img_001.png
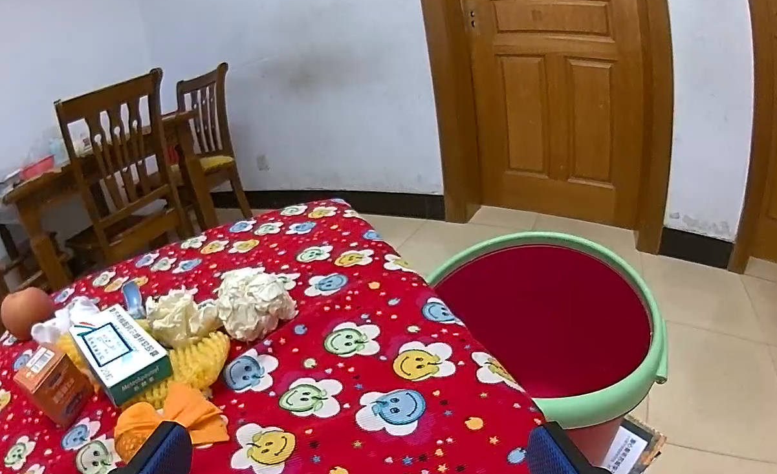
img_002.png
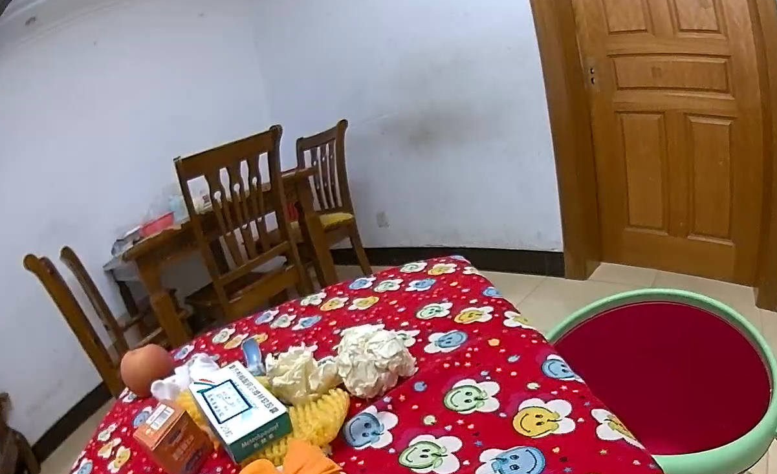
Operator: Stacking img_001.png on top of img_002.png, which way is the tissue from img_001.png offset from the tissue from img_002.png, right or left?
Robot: left
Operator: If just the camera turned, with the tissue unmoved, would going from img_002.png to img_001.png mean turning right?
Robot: yes
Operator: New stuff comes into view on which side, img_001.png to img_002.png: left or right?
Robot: left
